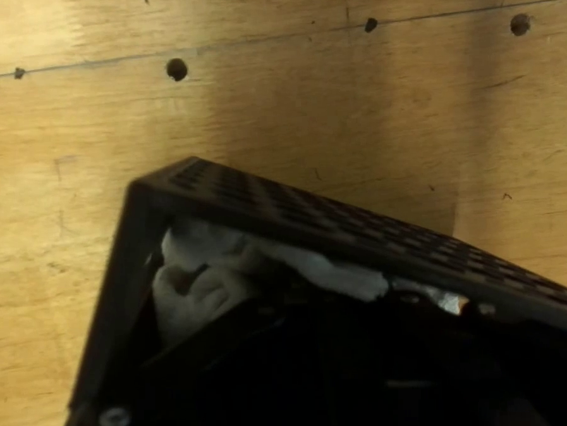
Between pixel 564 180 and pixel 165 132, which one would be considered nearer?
pixel 165 132

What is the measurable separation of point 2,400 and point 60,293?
2.52 inches

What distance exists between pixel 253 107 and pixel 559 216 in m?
0.16

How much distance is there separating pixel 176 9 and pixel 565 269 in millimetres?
230

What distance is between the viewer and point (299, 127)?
0.717 feet

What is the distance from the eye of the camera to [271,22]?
209 mm

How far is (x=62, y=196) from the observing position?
0.21 m

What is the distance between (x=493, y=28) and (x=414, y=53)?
0.126ft

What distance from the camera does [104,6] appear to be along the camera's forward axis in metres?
0.20

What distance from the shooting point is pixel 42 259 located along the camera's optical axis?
21.5 centimetres

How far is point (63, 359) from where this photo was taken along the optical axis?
22.5 cm

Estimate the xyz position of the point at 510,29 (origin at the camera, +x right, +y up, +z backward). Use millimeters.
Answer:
(105, 85, -222)

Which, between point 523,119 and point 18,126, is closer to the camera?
point 18,126

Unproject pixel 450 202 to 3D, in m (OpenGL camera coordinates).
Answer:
(0.082, 0.005, -0.233)

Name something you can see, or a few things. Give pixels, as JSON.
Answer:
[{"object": "crumpled off-white cloth", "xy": [196, 297]}]

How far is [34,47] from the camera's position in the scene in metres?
0.20

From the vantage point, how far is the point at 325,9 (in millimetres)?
211
